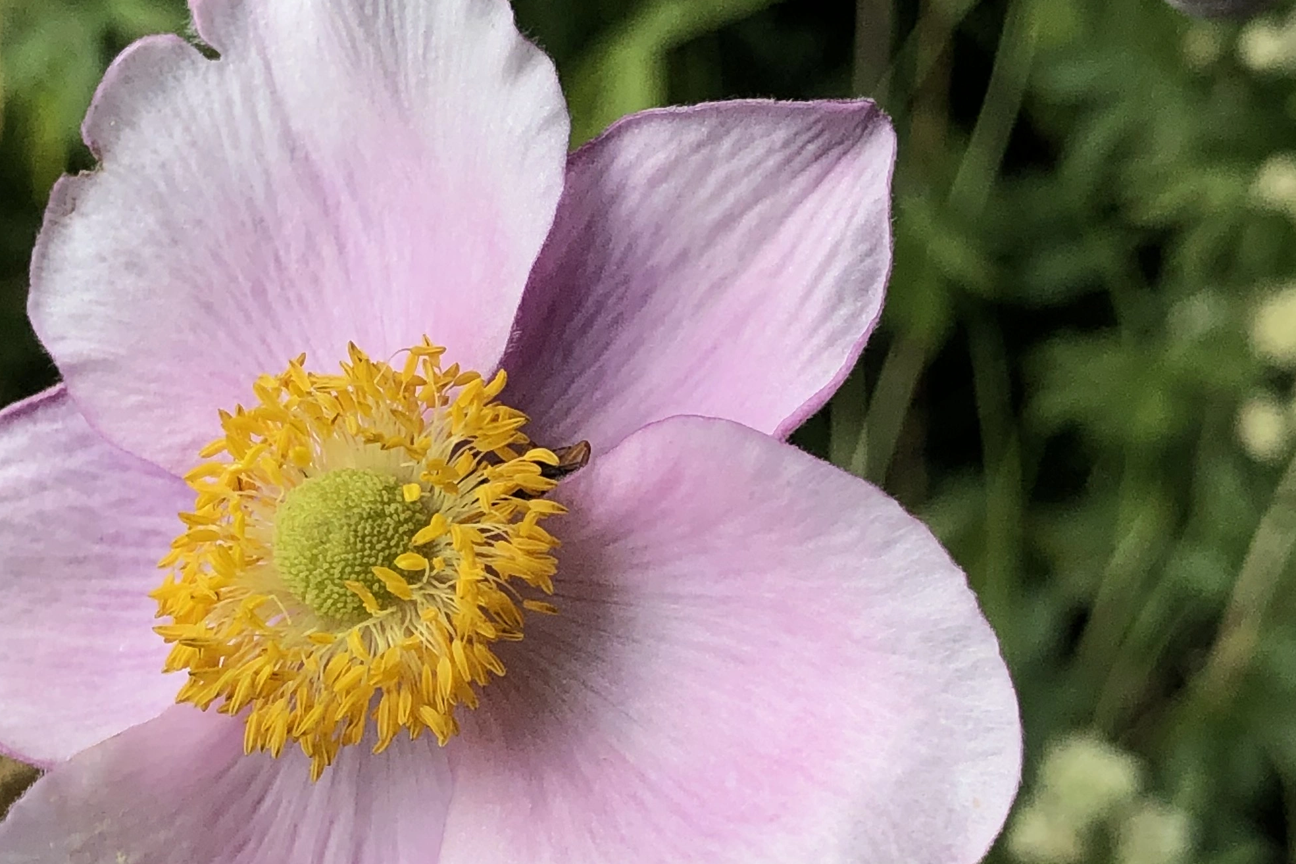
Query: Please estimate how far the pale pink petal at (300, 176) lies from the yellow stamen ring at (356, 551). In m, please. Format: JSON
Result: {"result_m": 0.022}
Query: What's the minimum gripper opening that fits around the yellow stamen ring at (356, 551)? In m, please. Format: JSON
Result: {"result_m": 0.024}
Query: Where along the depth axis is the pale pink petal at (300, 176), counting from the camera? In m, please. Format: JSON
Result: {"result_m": 0.170}
